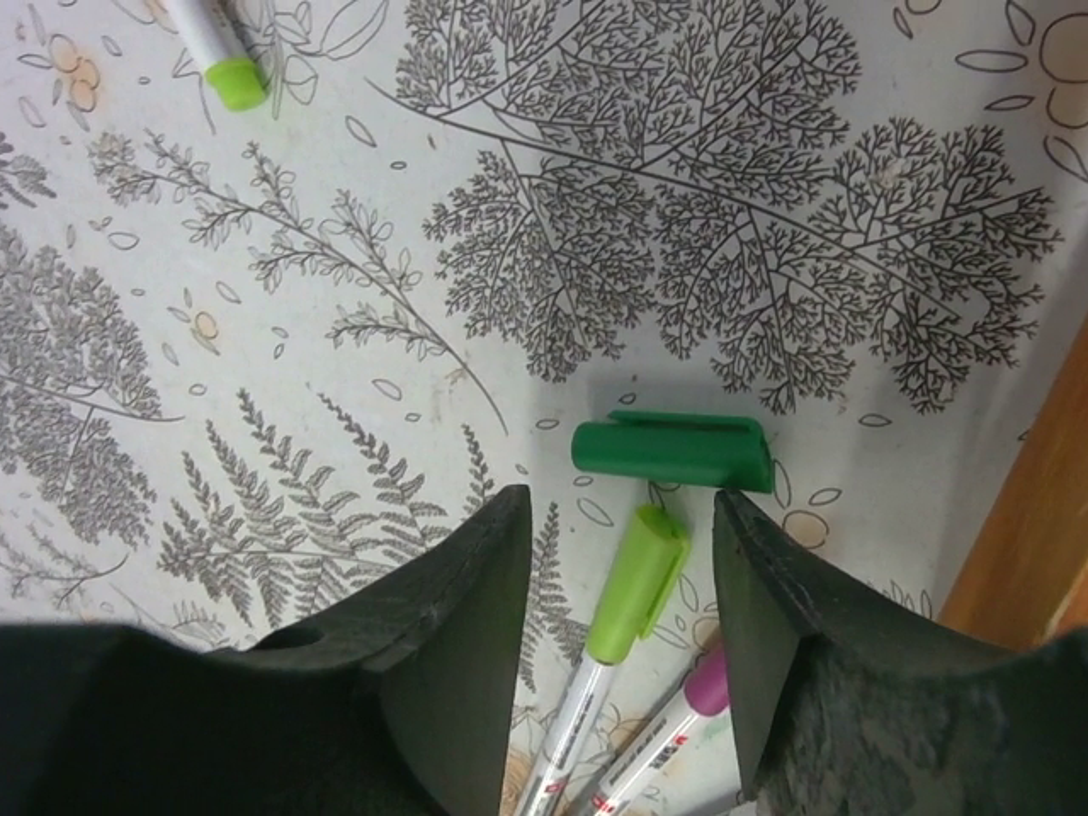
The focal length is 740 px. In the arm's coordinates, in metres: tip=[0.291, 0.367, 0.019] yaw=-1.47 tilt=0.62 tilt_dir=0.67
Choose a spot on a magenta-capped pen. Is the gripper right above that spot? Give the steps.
Magenta-capped pen: at (697, 684)
Where the gripper would land: (633, 487)
Error right in the image ≈ 0.015 m
Error up in the image ≈ -0.049 m
Image right, in the arm's axes = (cos(yaw), sin(yaw)) = (cos(-1.47), sin(-1.47)) = (0.101, -0.995)
Image up, in the arm's axes = (-sin(yaw), cos(yaw)) = (0.995, 0.101)
Move = error right × image right + error up × image up = 0.015 × (0.101, -0.995) + (-0.049) × (0.995, 0.101) = (-0.047, -0.020) m
New position = tip + move = (0.291, 0.367) + (-0.047, -0.020) = (0.244, 0.347) m
Length of the move = √((-0.047)² + (-0.020)²) = 0.051 m
Lined up (within 0.02 m)? 0.051 ≥ 0.02, so no
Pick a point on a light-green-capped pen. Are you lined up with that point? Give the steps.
Light-green-capped pen: at (633, 587)
Where the gripper would land: (633, 487)
Error right in the image ≈ 0.001 m
Error up in the image ≈ -0.024 m
Image right, in the arm's axes = (cos(yaw), sin(yaw)) = (cos(-1.47), sin(-1.47)) = (0.101, -0.995)
Image up, in the arm's axes = (-sin(yaw), cos(yaw)) = (0.995, 0.101)
Move = error right × image right + error up × image up = 0.001 × (0.101, -0.995) + (-0.024) × (0.995, 0.101) = (-0.024, -0.003) m
New position = tip + move = (0.291, 0.367) + (-0.024, -0.003) = (0.267, 0.364) m
Length of the move = √((-0.024)² + (-0.003)²) = 0.024 m
Lined up (within 0.02 m)? 0.024 ≥ 0.02, so no
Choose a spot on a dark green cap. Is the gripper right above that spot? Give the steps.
Dark green cap: at (670, 451)
Where the gripper would land: (633, 487)
Error right in the image ≈ 0.008 m
Error up in the image ≈ 0.010 m
Image right, in the arm's axes = (cos(yaw), sin(yaw)) = (cos(-1.47), sin(-1.47)) = (0.101, -0.995)
Image up, in the arm's axes = (-sin(yaw), cos(yaw)) = (0.995, 0.101)
Move = error right × image right + error up × image up = 0.008 × (0.101, -0.995) + 0.010 × (0.995, 0.101) = (0.011, -0.007) m
New position = tip + move = (0.291, 0.367) + (0.011, -0.007) = (0.302, 0.360) m
Length of the move = √(0.011² + (-0.007)²) = 0.013 m
Lined up (within 0.02 m)? 0.013 < 0.02, so yes
